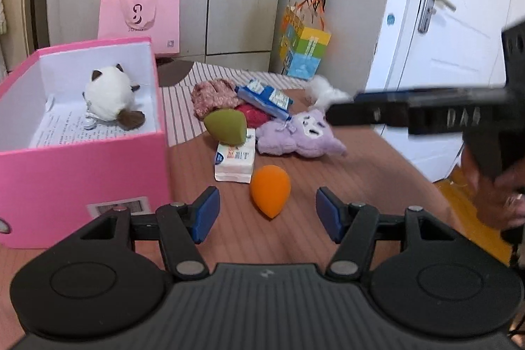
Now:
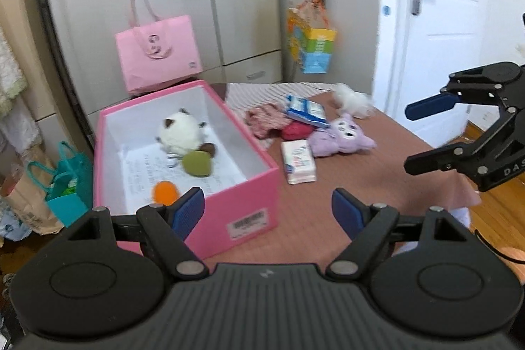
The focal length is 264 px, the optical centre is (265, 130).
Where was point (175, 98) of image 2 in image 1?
[118, 53]
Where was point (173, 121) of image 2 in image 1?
[100, 74]
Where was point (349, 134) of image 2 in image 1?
[313, 132]
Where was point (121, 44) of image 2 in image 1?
[104, 6]
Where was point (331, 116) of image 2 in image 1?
[297, 110]
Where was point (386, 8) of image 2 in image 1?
[390, 16]
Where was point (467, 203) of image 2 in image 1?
hidden
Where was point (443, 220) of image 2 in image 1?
on the gripper
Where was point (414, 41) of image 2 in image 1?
[416, 62]
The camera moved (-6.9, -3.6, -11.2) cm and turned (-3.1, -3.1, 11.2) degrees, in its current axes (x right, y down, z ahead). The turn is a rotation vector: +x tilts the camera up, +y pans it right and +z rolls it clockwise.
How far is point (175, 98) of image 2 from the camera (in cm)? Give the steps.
Match in image 1: (118, 53)
Lens distortion: too large to triangulate
Depth ≈ 47.2 cm
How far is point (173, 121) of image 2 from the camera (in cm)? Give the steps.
Match in image 1: (100, 74)
Lens distortion: too large to triangulate
Depth ≈ 43.6 cm
